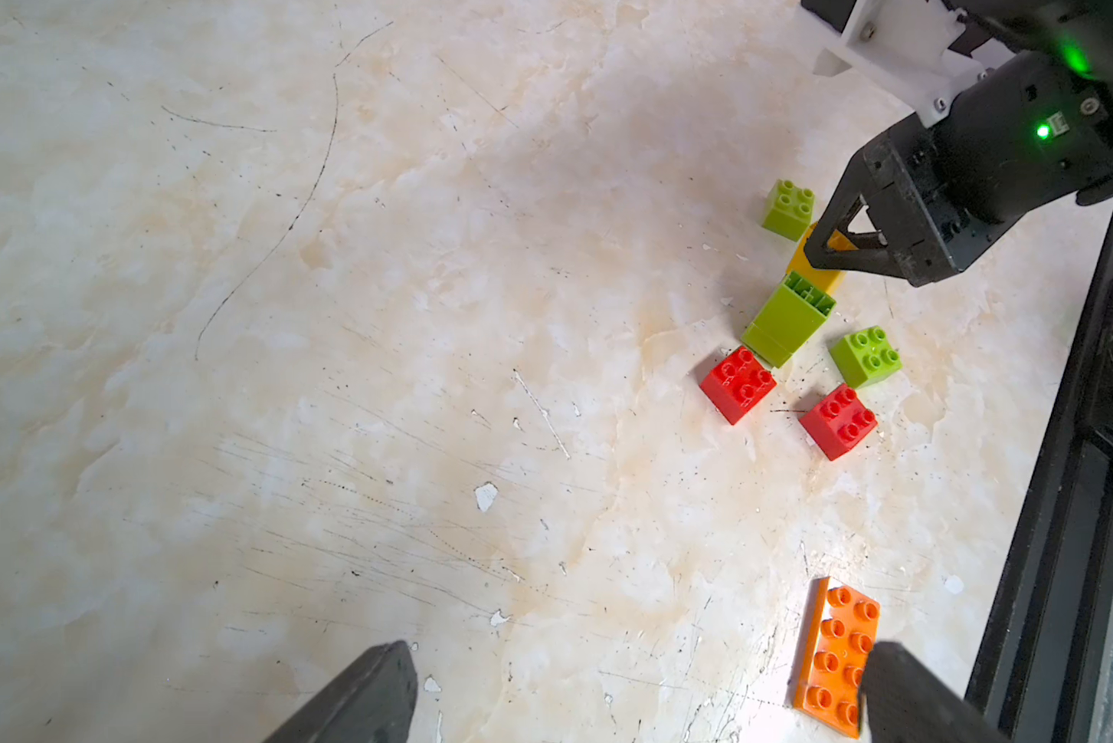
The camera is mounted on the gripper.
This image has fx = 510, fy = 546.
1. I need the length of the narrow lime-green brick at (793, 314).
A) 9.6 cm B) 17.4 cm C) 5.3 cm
C) 5.3 cm
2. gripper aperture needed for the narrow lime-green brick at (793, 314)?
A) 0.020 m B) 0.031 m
B) 0.031 m
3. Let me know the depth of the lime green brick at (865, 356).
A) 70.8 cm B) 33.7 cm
B) 33.7 cm
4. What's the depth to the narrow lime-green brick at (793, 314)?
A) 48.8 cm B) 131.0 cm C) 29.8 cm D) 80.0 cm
C) 29.8 cm
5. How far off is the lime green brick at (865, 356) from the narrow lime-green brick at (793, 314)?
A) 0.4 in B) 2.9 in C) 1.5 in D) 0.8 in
B) 2.9 in
